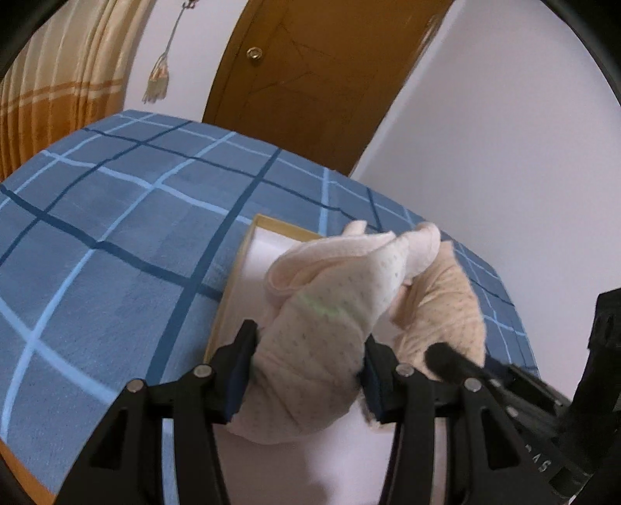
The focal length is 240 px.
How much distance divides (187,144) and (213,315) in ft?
1.02

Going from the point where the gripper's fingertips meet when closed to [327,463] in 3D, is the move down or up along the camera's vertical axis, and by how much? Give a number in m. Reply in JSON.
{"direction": "down", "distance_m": 0.094}

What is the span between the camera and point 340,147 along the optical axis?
1161mm

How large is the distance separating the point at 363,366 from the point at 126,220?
8.89 inches

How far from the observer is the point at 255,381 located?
9.5 cm

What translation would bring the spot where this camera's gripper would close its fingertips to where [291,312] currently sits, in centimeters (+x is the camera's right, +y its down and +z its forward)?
(-0.4, -1.5, -3.1)

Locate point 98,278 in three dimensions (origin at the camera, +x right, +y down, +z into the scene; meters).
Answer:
(-0.155, 0.009, 0.131)

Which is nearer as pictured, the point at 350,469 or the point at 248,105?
the point at 350,469

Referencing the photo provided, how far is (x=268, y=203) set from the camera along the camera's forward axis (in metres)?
0.29

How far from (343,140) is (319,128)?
149 millimetres

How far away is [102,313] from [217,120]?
3.781 ft

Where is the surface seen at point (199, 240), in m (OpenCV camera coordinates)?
(-0.093, -0.023, 0.200)

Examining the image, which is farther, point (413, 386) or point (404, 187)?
point (404, 187)

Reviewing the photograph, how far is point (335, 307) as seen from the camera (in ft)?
0.32

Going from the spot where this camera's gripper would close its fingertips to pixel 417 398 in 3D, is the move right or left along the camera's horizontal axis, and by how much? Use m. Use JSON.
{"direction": "right", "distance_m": 0.038}

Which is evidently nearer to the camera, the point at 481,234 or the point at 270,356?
the point at 270,356

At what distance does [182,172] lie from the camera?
10.26 inches

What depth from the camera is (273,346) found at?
0.317 feet

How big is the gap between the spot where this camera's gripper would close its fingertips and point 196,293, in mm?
88

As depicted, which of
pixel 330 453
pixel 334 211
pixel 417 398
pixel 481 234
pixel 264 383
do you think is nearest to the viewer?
pixel 417 398

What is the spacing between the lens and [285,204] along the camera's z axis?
12.01 inches

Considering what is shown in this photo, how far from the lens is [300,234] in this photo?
239 mm

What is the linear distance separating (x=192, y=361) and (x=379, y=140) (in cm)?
136.8

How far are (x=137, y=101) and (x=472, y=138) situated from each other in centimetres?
149.9

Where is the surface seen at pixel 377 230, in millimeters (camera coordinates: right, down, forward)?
(124, -59, 381)

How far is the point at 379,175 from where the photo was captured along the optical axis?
3.874ft

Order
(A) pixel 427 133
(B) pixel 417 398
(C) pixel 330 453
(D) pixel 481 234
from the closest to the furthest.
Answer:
(B) pixel 417 398 → (C) pixel 330 453 → (D) pixel 481 234 → (A) pixel 427 133
